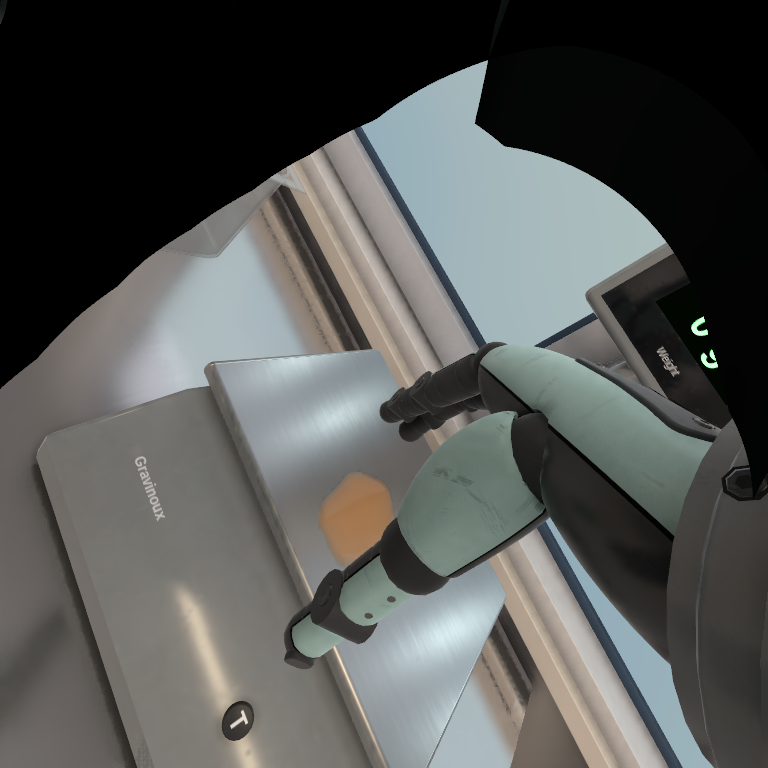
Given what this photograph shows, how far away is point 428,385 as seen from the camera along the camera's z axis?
145 millimetres

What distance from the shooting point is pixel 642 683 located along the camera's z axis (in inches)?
21.04

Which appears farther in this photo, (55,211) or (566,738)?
(566,738)

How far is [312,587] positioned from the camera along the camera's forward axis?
25.3 cm

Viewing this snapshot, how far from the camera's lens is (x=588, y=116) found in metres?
0.016

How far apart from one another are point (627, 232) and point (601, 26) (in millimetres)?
585

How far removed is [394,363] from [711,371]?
1.186 ft

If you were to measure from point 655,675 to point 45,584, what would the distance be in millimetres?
714

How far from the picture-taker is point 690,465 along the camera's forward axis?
52 mm

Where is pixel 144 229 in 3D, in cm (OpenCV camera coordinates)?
(-1.1, -0.7, 1.7)

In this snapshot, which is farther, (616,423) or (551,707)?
(551,707)

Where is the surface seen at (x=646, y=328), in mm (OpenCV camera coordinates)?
(228, -48, 327)

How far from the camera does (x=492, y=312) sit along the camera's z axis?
0.586 meters

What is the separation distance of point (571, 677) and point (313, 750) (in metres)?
0.431

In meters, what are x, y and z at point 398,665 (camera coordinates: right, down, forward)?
(0.010, 0.204, 0.272)

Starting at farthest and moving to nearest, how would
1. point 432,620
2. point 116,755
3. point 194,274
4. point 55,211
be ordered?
1. point 194,274
2. point 432,620
3. point 116,755
4. point 55,211

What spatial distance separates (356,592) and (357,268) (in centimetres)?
57.0

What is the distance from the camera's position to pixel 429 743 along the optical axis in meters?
0.261

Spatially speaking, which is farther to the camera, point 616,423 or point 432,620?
point 432,620

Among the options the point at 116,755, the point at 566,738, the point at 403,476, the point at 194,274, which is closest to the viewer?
the point at 116,755

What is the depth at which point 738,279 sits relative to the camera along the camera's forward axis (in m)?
0.015

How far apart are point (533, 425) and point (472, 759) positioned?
52.1 cm

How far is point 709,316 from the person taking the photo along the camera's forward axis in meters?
0.015
